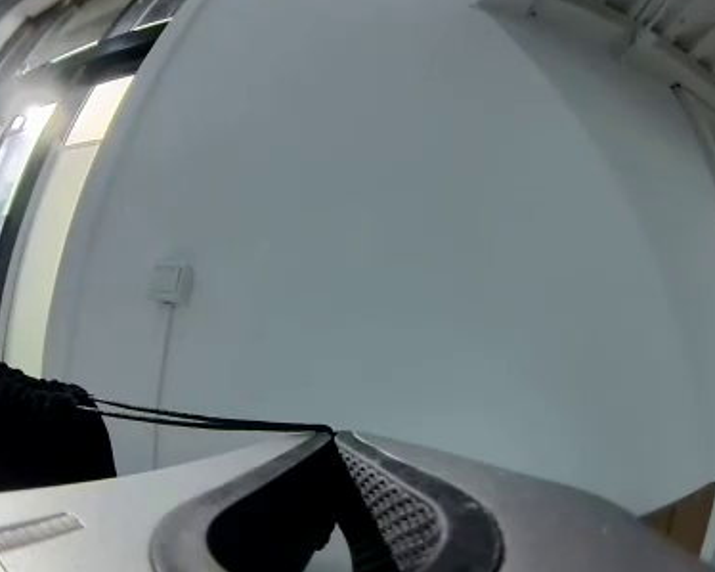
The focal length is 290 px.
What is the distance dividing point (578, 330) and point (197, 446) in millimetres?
857

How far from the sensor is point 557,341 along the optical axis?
56.1 cm

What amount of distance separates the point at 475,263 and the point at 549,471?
1.593 ft

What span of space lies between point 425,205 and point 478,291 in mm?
215

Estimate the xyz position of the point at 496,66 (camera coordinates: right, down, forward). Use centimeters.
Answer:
(43.7, -67.0, 72.1)

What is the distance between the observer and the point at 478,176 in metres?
0.631

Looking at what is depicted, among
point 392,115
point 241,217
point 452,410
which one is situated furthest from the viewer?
point 392,115

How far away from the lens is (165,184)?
607 mm

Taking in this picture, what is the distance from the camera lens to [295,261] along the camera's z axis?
57.5 centimetres

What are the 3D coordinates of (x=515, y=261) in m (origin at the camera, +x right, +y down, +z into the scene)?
(0.345, -0.055, 0.593)

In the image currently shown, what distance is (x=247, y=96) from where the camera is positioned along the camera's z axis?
2.186ft

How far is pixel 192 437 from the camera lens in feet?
1.604

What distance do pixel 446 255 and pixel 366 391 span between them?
318 mm

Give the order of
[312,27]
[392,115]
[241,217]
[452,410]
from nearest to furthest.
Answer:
1. [452,410]
2. [241,217]
3. [392,115]
4. [312,27]

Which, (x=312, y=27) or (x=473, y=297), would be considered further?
(x=312, y=27)

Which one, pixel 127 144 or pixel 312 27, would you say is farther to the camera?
pixel 312 27

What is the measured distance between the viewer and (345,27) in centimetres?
73.6

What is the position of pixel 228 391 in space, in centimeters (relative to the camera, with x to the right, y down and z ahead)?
(-25.4, 21.0, 51.4)

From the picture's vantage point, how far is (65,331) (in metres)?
0.509

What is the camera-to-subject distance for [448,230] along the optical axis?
59.9 centimetres

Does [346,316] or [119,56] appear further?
[119,56]

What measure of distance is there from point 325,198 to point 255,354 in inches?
14.22

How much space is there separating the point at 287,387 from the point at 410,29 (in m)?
1.083
